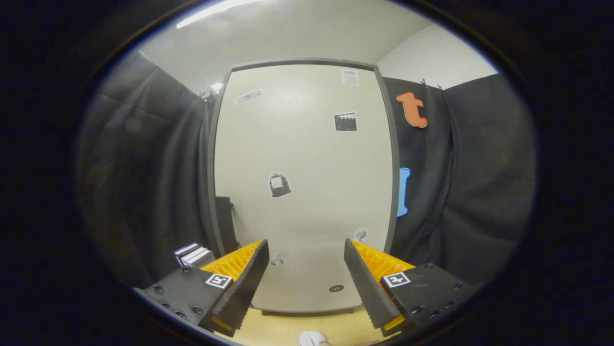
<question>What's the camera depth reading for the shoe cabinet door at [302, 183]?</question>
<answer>10.0 in from the camera.</answer>
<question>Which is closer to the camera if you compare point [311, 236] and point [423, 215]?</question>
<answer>Going with point [311, 236].</answer>
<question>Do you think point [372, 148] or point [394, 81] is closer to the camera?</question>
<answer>Point [372, 148] is the nearer one.</answer>
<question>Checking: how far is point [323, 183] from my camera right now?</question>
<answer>That's 10.1 in.</answer>
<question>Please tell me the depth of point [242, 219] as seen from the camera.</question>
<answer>Its depth is about 10.0 in.</answer>
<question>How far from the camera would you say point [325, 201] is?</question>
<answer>The camera is 10.1 in from point [325, 201].</answer>
